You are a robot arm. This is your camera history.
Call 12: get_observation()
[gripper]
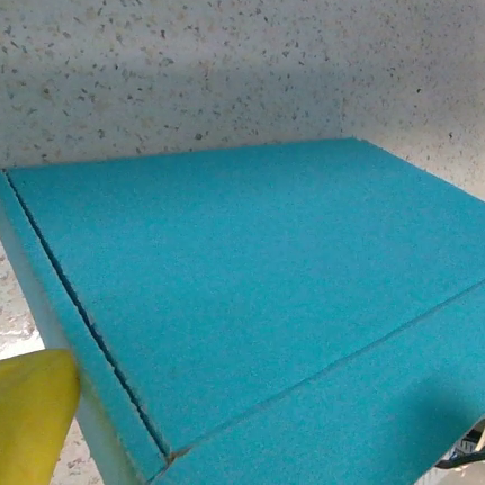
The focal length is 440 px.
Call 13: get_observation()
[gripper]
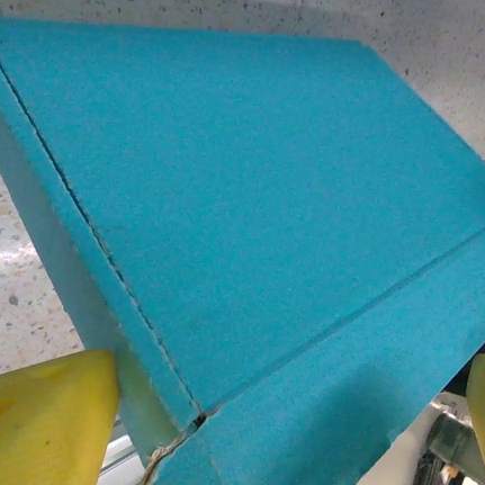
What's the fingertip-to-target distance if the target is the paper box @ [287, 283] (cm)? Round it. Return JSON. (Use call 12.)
{"estimate_cm": 4}
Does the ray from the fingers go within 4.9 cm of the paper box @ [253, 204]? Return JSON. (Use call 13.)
{"estimate": true}
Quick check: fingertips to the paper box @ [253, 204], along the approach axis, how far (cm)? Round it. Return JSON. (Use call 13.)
{"estimate_cm": 4}
